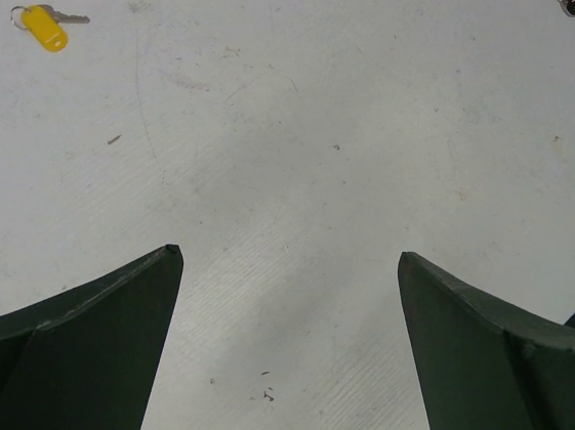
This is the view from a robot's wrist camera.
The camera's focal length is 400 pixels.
Question: If you covered the half of the photo that doesn't show the yellow key near (35,17), which half would stay visible, right or left?
Answer: Left

Question: Gripper yanks the yellow key near (35,17) sideways, camera view: which way does it go, left or right?
Answer: Right

